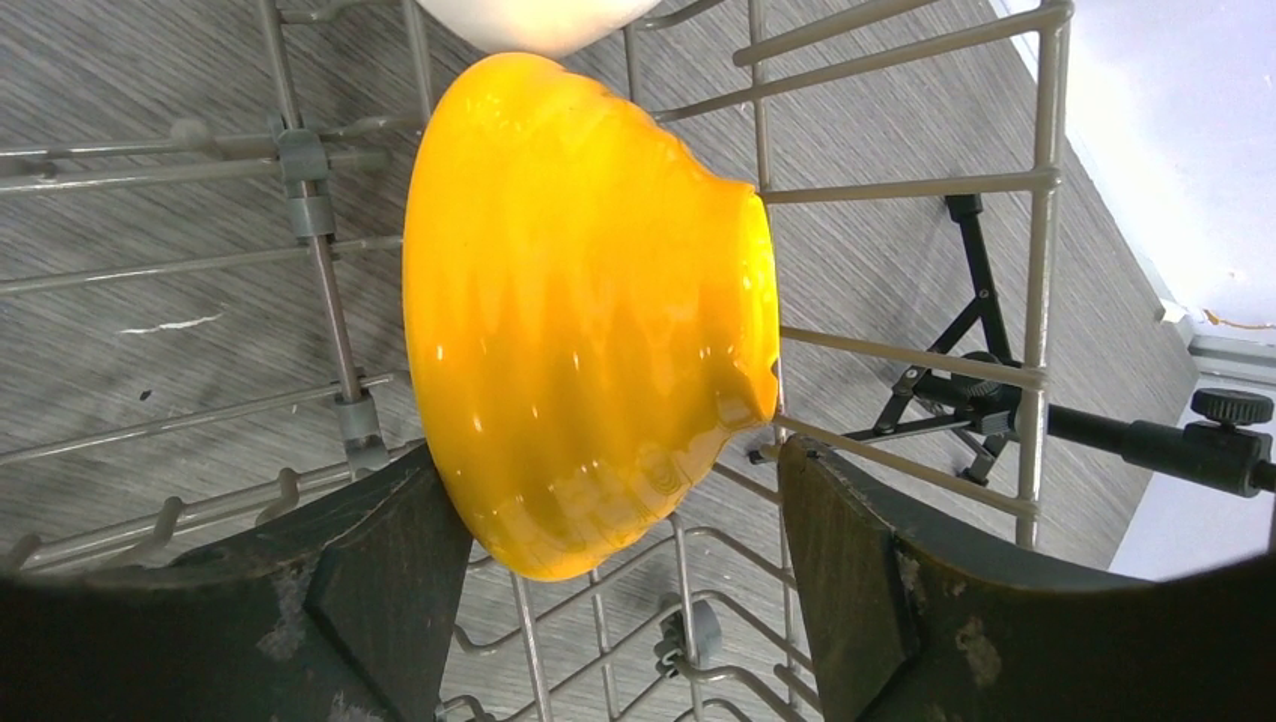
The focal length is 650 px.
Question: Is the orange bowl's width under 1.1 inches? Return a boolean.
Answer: false

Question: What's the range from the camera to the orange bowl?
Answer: roughly 4.0 inches

